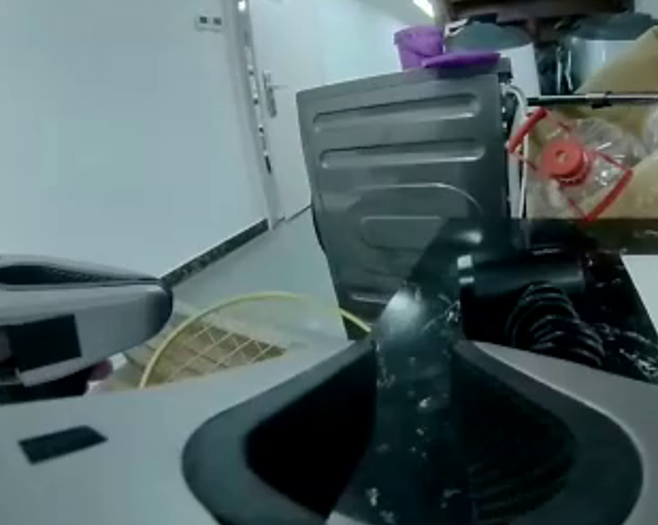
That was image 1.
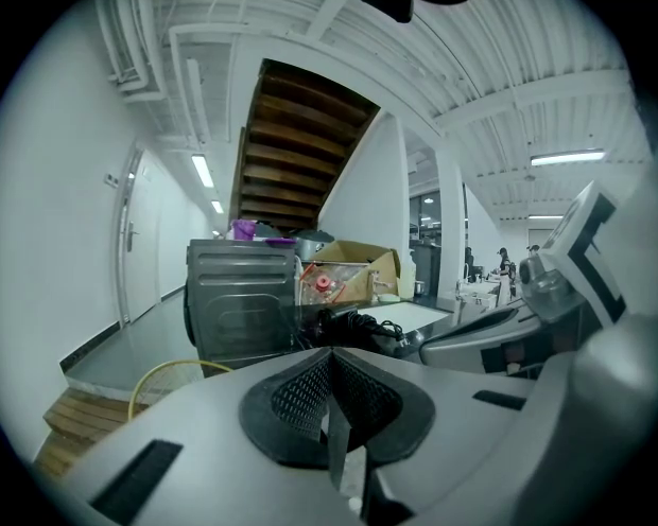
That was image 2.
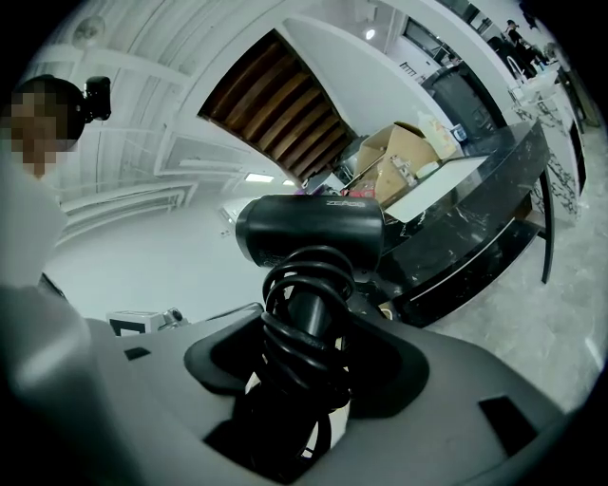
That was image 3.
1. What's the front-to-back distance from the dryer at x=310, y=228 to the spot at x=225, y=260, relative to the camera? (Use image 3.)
191cm farther.
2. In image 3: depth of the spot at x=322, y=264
10cm, roughly.
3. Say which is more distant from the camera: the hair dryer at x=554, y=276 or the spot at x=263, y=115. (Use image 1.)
The spot at x=263, y=115 is the more distant one.
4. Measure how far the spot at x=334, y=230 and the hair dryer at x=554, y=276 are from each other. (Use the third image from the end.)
It comes to 68cm.
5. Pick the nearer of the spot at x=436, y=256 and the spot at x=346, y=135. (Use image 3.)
The nearer one is the spot at x=436, y=256.
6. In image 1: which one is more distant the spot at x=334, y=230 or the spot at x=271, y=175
The spot at x=271, y=175 is the farther one.
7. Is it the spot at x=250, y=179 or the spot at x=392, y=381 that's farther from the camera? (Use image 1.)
Looks like the spot at x=250, y=179.
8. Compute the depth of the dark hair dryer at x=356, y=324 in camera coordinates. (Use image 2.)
42cm, roughly.
